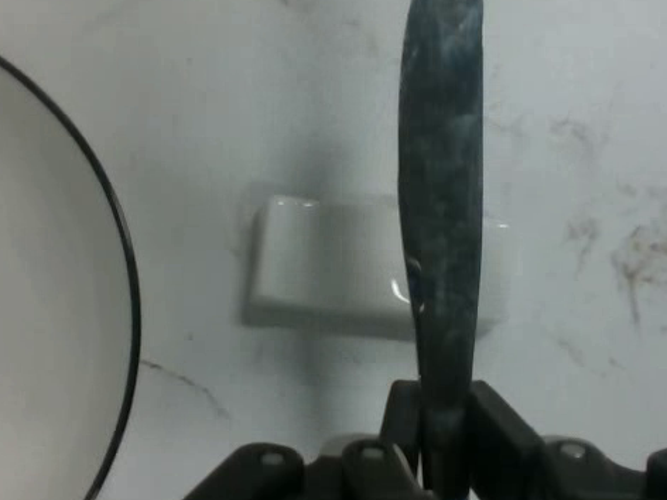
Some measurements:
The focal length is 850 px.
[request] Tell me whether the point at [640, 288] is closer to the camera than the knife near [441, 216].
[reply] no
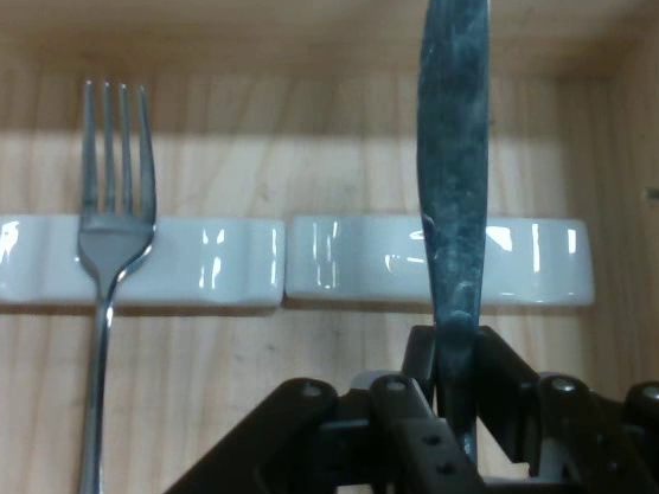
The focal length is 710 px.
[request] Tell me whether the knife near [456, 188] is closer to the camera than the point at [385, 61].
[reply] yes
